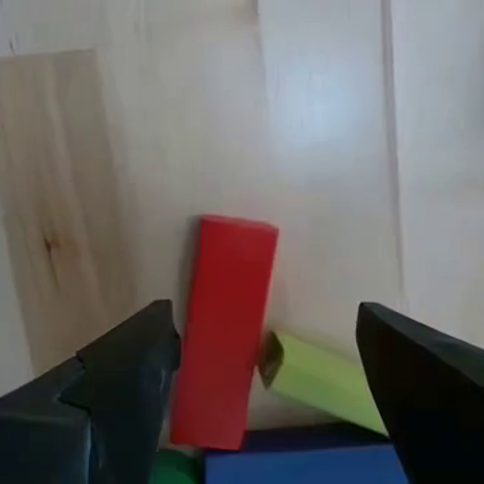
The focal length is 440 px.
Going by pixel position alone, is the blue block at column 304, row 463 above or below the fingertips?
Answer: In the photo, the blue block at column 304, row 463 is below the fingertips.
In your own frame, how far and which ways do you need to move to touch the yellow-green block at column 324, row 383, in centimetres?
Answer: About 1.8 cm right, 3.1 cm down and 1.4 cm forward.
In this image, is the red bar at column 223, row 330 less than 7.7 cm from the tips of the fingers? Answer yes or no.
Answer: Yes
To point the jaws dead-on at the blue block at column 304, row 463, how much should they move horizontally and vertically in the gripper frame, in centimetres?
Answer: Move the gripper 1.4 cm right and 6.6 cm down.
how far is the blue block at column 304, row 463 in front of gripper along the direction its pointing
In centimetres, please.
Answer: About 1.6 cm, forward only.
